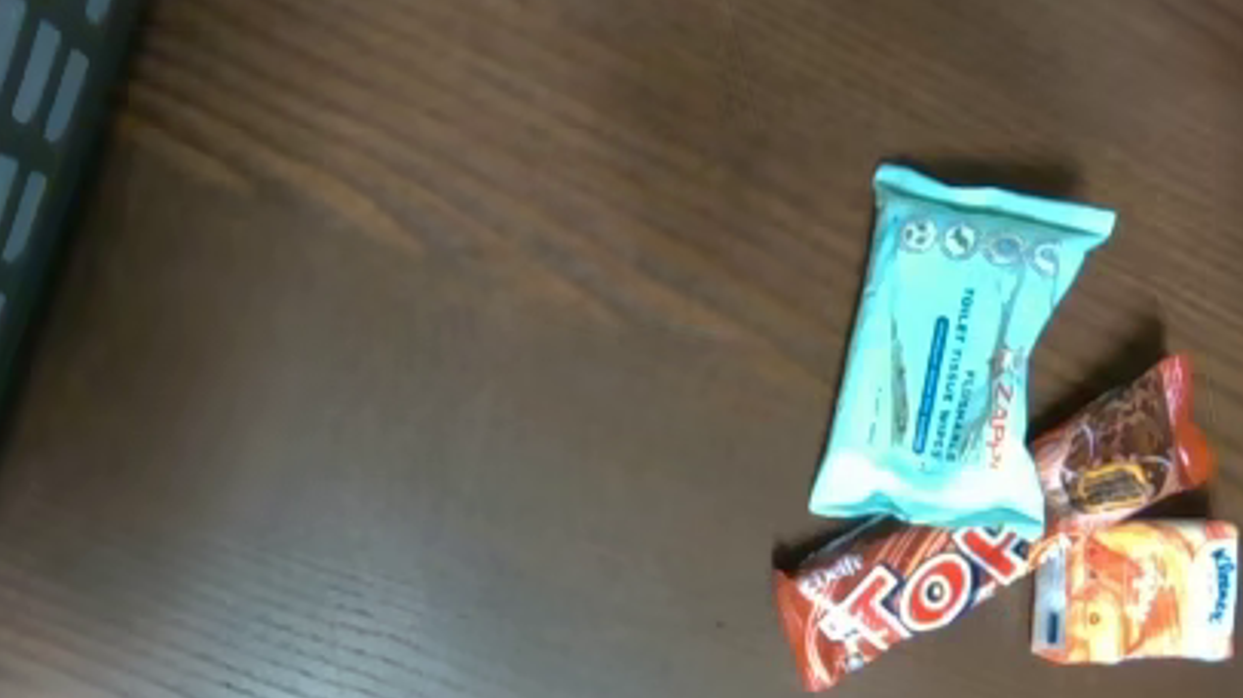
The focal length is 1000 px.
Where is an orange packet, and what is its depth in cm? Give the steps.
Pixel: (1134, 577)
Endpoints: (1036, 592), (1235, 592)
Size in the image = 1235 - 1036 = 199 px
Physical size ≈ 7.4 cm
Depth = focal length * physical size / size in the image = 1000 * 7.4 / 199 = 37.2 cm
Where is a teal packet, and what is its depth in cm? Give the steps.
Pixel: (978, 249)
Endpoints: (929, 524), (996, 191)
Size in the image = sqrt((996 - 929)^2 + (524 - 191)^2) = 340 px
Physical size ≈ 12.1 cm
Depth = focal length * physical size / size in the image = 1000 * 12.1 / 340 = 35.6 cm
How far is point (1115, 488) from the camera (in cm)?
36.1
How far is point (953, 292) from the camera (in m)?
0.35
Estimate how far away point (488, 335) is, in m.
0.35
